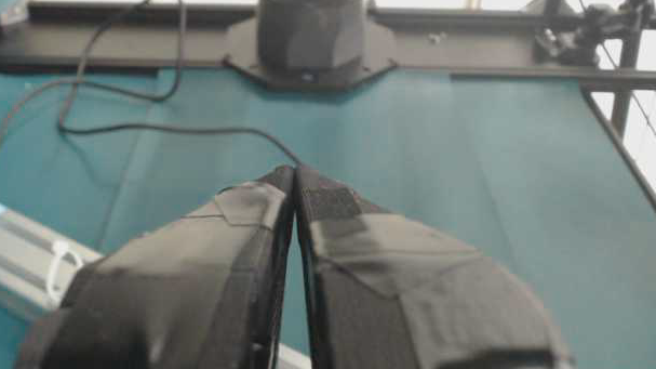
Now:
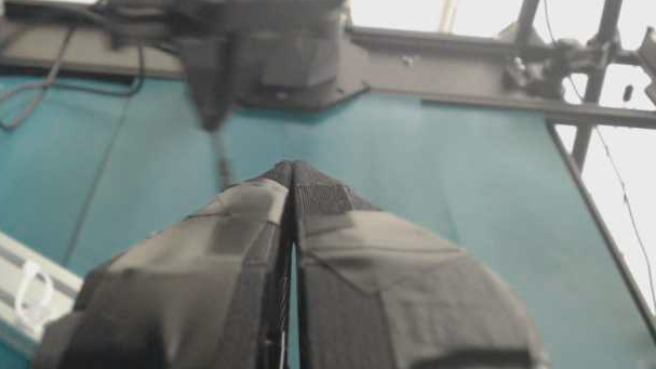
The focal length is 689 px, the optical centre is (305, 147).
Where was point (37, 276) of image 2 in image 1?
[67, 259]
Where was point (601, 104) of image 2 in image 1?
[637, 69]
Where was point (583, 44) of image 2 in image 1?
[615, 9]
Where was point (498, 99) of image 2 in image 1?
[530, 69]
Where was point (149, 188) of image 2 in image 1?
[178, 173]
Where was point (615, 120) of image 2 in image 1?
[654, 84]
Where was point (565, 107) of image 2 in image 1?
[600, 73]
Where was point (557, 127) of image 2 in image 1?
[593, 94]
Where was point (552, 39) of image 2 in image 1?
[583, 6]
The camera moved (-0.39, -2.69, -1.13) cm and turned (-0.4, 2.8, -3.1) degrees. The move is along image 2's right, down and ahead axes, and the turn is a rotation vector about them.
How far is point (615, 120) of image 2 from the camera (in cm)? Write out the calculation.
Match in image 1: (654, 84)
Lens distortion: small
Corrected for the turn = (654, 84) rotated by (0.4, -2.8, 3.1) degrees = (616, 98)
Disparity in y = 98 − 120 = -22 px
Pixels from centre = 98 − 147 = -49 px
Depth = (focal length × move down − pixels from centre × move ahead) ÷ disparity = (689 × (-2.69) − (-49) × (-1.13)) ÷ (-22) = (-1853.41 − 55.37) ÷ (-22) = -1908.78 ÷ (-22) = 86.8 cm
